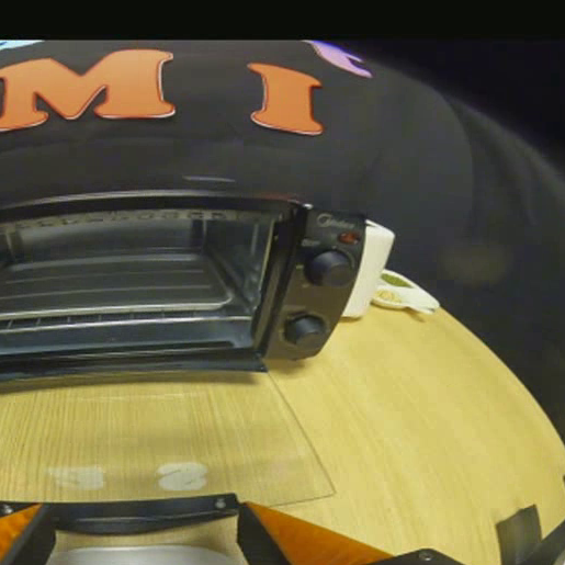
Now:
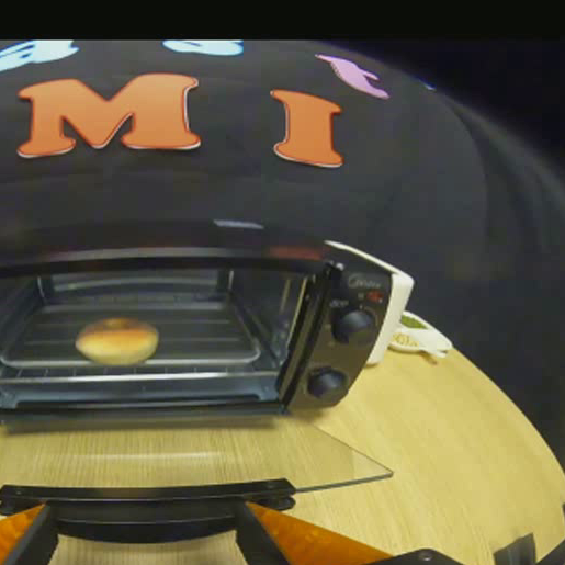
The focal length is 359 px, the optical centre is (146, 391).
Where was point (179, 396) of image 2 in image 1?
[149, 347]
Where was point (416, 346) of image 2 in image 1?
[401, 302]
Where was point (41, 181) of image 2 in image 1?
[13, 152]
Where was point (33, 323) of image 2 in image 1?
[0, 280]
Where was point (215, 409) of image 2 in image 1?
[187, 360]
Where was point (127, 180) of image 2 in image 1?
[100, 147]
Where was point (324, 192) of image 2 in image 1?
[303, 157]
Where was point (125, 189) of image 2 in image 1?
[98, 154]
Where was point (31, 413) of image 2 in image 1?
out of view
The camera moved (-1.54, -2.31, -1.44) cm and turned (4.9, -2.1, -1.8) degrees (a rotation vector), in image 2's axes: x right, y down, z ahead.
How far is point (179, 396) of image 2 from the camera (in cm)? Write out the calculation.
Same point in image 1: (149, 347)
Lens distortion: too large to triangulate
Depth by eye ≈ 33.2 cm
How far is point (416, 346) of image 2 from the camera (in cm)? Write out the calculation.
Same point in image 1: (401, 302)
Lens distortion: too large to triangulate
Depth by eye ≈ 46.4 cm
